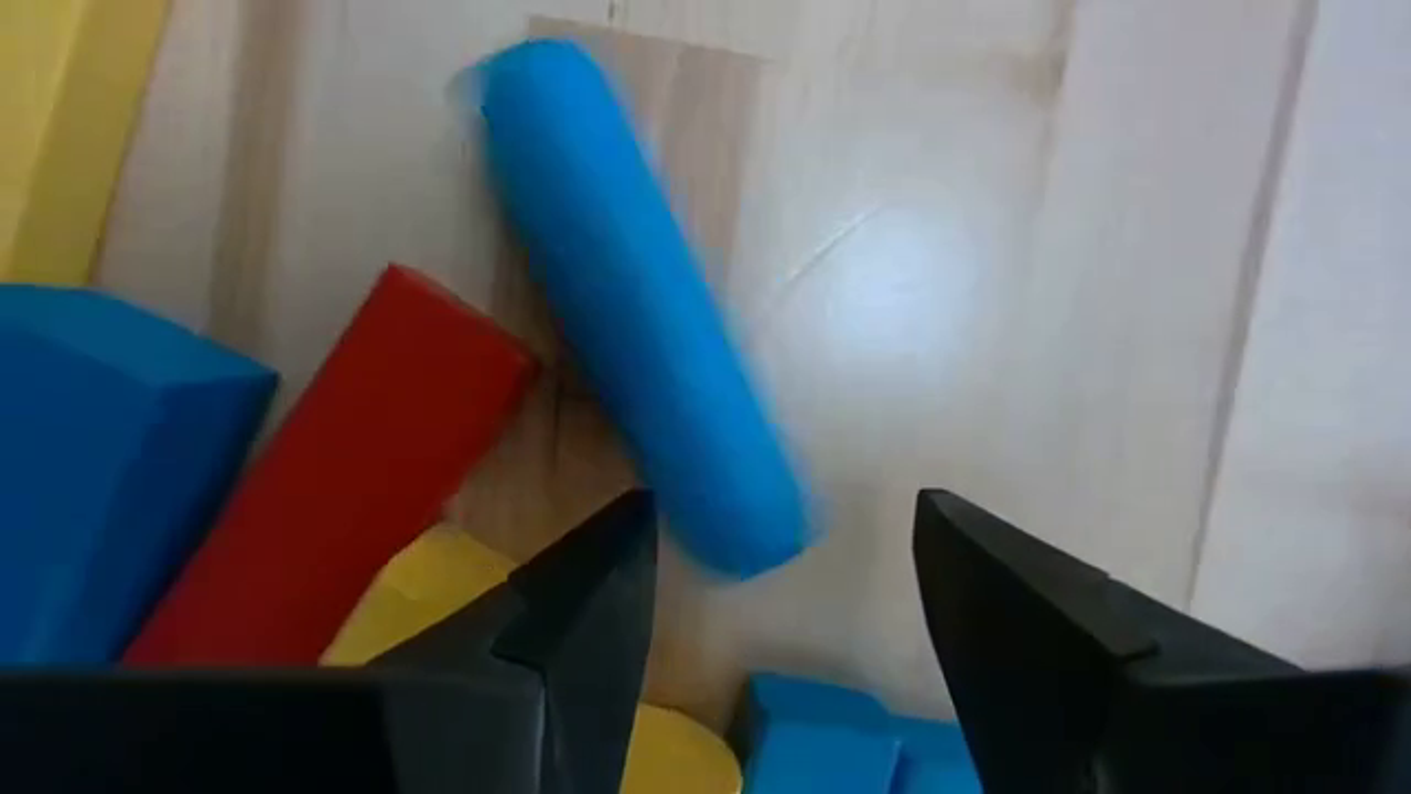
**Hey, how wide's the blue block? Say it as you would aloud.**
one inch

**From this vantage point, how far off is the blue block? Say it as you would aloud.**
four inches

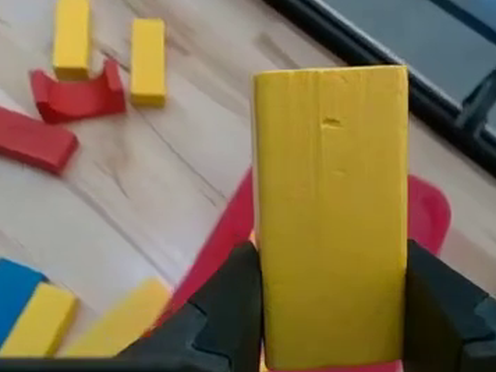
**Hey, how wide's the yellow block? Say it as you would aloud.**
one inch

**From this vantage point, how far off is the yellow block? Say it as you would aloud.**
three inches

